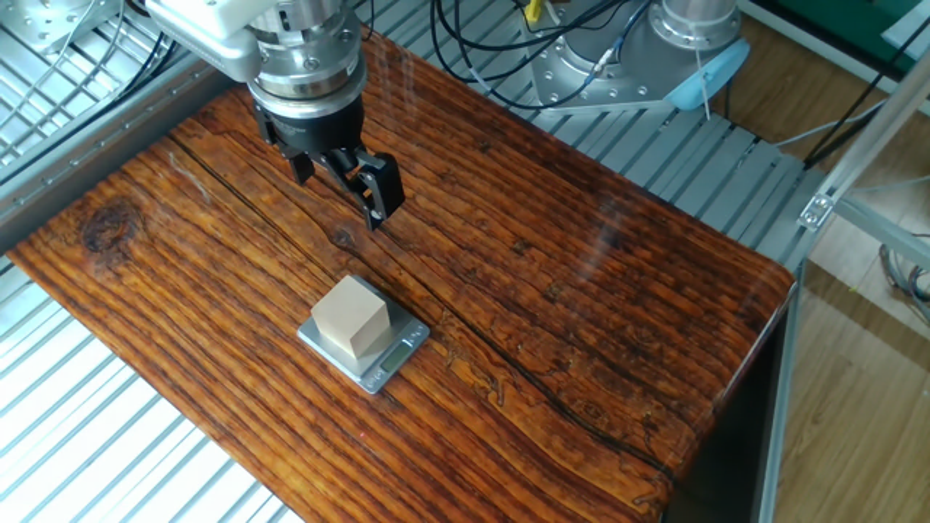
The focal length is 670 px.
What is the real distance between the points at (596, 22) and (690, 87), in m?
0.167
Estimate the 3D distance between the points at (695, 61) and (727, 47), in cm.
4.1
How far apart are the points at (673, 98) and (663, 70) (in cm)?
4.1
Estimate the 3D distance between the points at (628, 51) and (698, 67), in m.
0.103
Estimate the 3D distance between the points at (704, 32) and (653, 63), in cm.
8.6
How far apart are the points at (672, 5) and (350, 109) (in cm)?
48.1
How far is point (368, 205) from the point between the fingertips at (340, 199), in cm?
7.3
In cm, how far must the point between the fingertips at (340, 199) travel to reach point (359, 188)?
7.5
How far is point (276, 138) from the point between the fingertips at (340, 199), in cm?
8.1
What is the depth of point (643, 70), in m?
0.910
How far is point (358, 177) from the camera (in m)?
0.579
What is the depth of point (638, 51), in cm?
89.9
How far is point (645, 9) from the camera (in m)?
0.886
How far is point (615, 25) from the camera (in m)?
0.910
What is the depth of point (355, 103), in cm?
51.8
